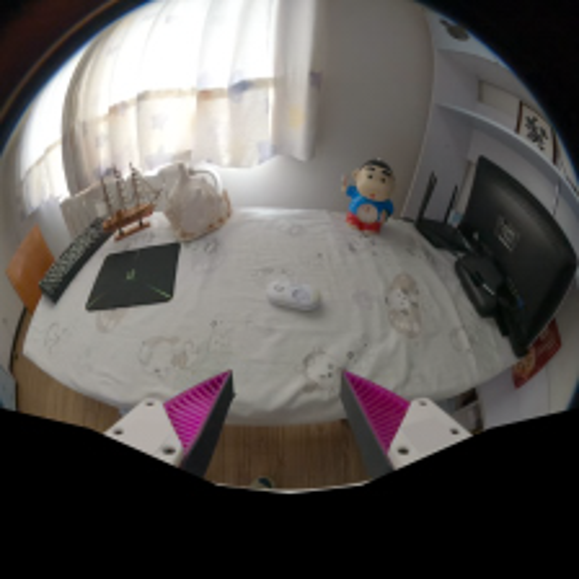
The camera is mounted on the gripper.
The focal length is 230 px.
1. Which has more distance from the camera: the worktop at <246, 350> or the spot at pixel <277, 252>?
The spot at pixel <277, 252>
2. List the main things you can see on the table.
A model sailing ship, a keyboard, a flat black pad, a light cloth bag, a small white rounded object, a cartoon boy figurine, a black device with antennas and a black monitor.
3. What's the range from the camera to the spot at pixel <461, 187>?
0.771m
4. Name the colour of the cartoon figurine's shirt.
Blue
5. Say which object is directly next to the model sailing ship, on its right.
The light-coloured cloth bag
